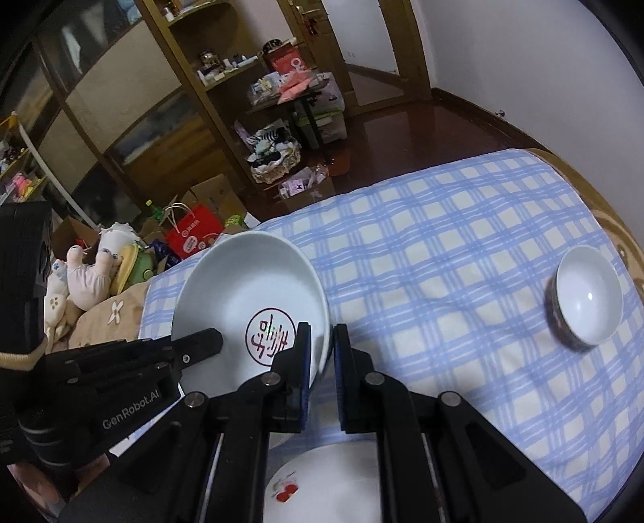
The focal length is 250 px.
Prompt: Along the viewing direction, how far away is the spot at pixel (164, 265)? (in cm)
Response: The spot at pixel (164, 265) is at a depth of 83.2 cm.

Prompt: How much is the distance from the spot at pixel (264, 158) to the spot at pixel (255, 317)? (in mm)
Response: Measured in 3D, the distance from the spot at pixel (264, 158) to the spot at pixel (255, 317) is 1157 mm.

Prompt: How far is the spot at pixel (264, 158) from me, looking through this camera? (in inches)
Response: In this image, the depth of the spot at pixel (264, 158) is roughly 44.9 in.

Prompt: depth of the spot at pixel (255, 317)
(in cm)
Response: The distance from the camera to the spot at pixel (255, 317) is 16.7 cm.

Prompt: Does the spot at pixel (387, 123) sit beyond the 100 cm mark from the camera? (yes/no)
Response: Yes.

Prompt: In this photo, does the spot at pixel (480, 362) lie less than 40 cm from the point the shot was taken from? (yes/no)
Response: Yes.

